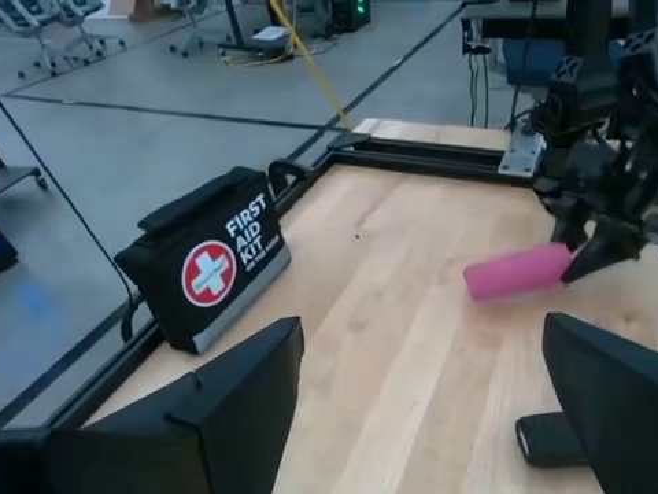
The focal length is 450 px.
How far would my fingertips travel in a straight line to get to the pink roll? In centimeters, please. 37.0cm
